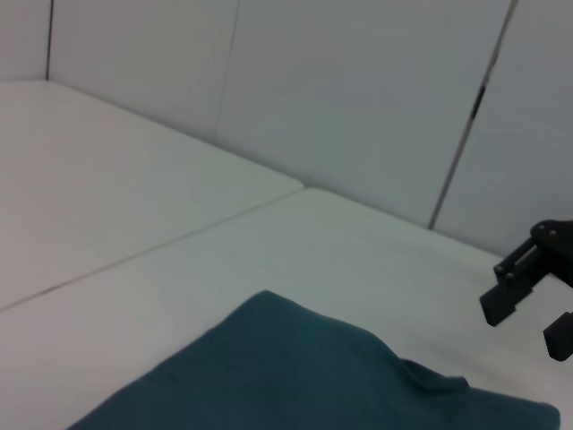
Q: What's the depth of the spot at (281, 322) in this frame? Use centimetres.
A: Its depth is about 46 cm.
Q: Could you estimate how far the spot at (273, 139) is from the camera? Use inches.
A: The spot at (273, 139) sits about 34 in away.
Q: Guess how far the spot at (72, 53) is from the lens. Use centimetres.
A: About 104 cm.
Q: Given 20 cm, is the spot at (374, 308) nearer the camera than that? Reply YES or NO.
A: NO
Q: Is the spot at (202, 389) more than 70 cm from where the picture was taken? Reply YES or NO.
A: NO
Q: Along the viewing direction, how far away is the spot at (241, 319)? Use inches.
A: 18 in or so.
